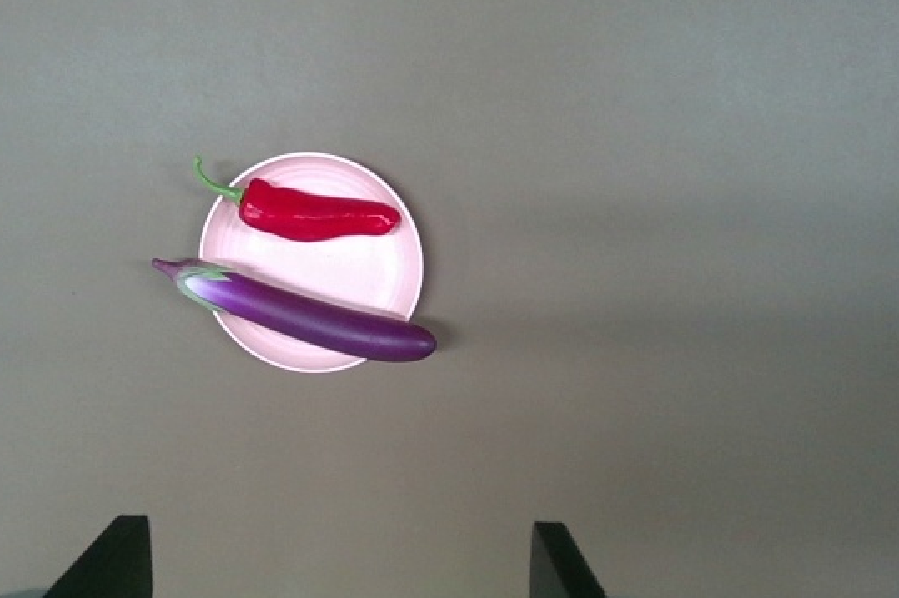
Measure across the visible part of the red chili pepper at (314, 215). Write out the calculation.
True size ~ 14.7 cm
Opposite edges: (213, 190), (383, 232)
Apparent size = sqrt((383 - 213)**2 + (232 - 190)**2) = 175 px
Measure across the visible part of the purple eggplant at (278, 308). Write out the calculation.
True size ~ 23.3 cm
Opposite edges: (165, 274), (429, 354)
Apparent size = sqrt((429 - 165)**2 + (354 - 274)**2) = 276 px
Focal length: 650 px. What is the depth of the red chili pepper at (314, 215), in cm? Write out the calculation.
Depth = focal length * true size / apparent size = 650 * 14.7 / 175 = 54.6 cm
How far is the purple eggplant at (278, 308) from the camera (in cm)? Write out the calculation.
Depth = focal length * true size / apparent size = 650 * 23.3 / 276 = 54.9 cm
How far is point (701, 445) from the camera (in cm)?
62.4
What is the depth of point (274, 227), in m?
0.55
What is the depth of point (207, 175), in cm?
57.9
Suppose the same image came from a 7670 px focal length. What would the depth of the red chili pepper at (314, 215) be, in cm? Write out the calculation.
Depth = focal length * true size / apparent size = 7670 * 14.7 / 175 = 644.3 cm
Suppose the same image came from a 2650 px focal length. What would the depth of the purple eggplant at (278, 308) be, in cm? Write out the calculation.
Depth = focal length * true size / apparent size = 2650 * 23.3 / 276 = 223.7 cm
